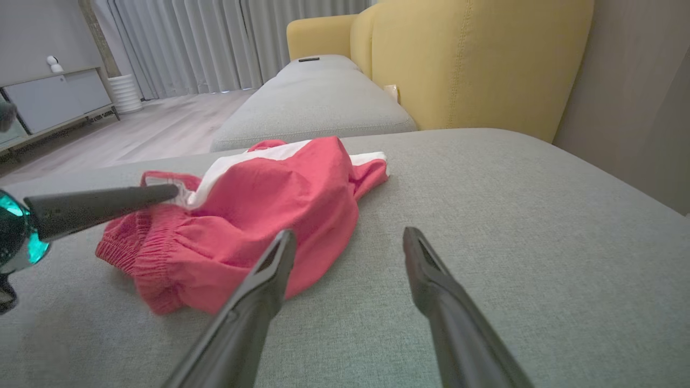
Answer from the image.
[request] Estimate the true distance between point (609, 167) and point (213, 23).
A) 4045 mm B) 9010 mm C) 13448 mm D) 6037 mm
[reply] A)
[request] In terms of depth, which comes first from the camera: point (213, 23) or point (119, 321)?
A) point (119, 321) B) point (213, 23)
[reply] A)
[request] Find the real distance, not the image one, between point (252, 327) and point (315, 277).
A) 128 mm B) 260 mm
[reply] A)
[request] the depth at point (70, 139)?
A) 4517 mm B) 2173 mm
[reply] B)
